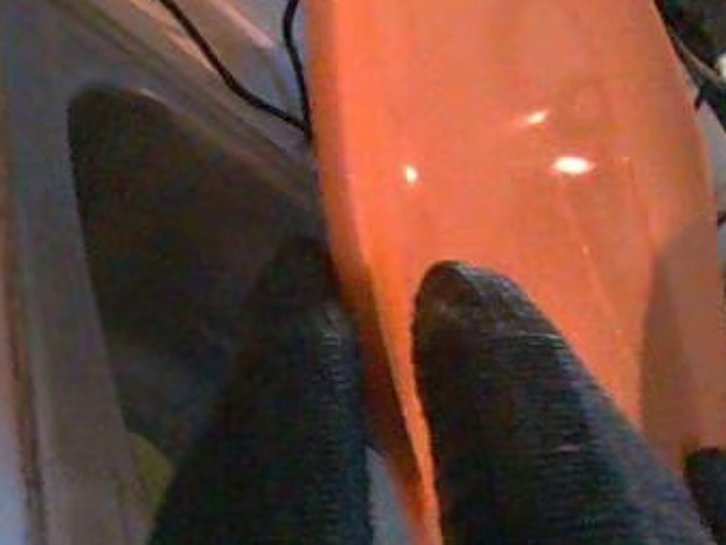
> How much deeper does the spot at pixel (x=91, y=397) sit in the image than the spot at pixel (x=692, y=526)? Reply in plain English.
Roughly 14.8 cm.
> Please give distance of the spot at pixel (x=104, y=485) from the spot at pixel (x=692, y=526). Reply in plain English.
Estimated: 15.7 cm.
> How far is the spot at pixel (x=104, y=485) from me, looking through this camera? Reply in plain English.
Depth: 19.5 cm.
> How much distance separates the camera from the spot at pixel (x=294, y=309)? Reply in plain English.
About 8.2 cm.
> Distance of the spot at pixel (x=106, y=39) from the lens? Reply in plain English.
Depth: 41.3 cm.
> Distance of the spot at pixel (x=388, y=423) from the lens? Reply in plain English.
Roughly 8.9 cm from the viewpoint.
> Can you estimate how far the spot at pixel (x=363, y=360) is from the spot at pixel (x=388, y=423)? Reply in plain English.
0.7 cm or so.
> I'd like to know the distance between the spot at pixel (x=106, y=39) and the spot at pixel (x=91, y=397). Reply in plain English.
Approximately 25.4 cm.
